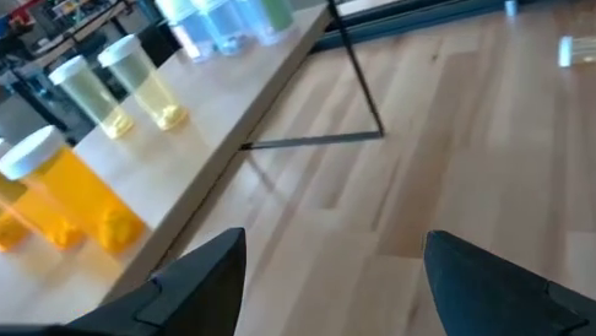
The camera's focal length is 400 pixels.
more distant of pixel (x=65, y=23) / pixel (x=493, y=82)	Pixel (x=65, y=23).
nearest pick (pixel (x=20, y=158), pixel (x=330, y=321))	Pixel (x=20, y=158).
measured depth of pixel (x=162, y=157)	25.3 cm.
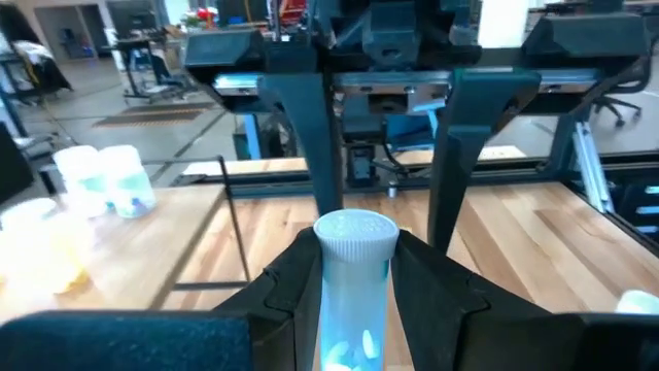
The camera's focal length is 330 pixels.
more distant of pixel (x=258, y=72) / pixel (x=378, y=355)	Pixel (x=258, y=72).
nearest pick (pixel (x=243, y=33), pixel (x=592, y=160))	Pixel (x=243, y=33).
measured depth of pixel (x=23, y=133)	345.6 cm.
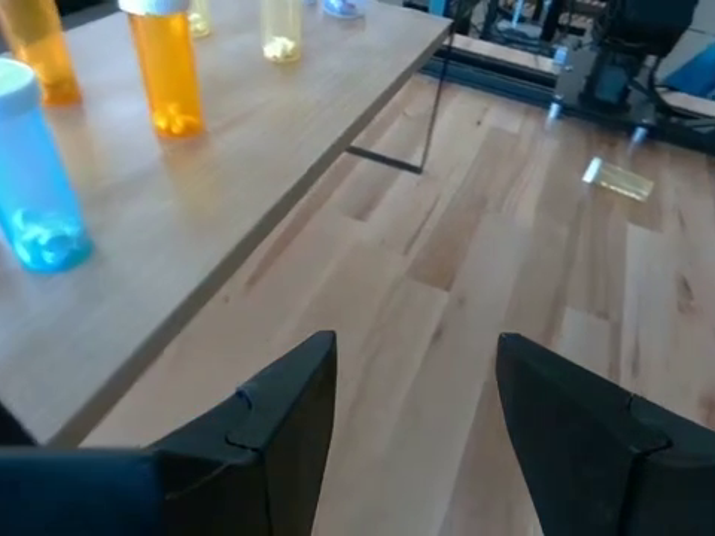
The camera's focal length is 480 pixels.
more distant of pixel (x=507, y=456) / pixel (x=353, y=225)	Pixel (x=353, y=225).
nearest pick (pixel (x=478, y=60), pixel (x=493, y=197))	Pixel (x=493, y=197).
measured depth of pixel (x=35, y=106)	13.9 cm.
